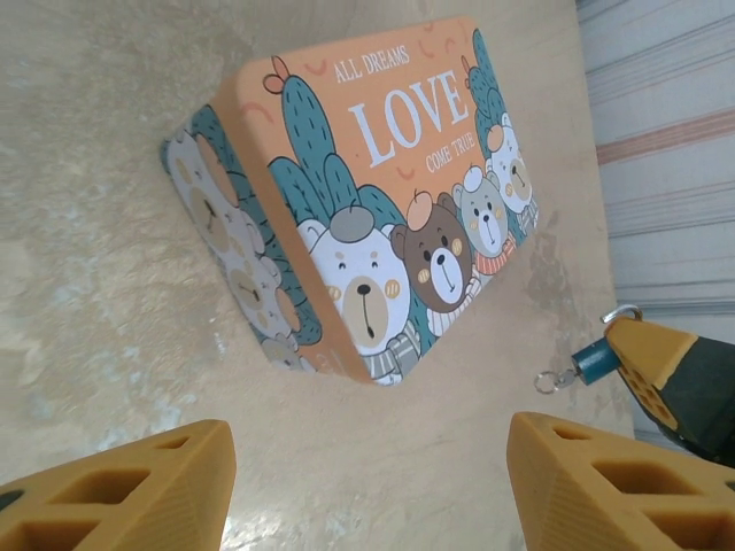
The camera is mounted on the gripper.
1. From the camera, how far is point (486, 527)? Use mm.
339mm
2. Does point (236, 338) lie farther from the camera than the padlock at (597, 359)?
no
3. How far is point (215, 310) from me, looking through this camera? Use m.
0.206m
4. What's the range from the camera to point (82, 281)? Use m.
0.170m
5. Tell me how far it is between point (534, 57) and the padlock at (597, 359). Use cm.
34.8cm
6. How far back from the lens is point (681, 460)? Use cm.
6.9cm
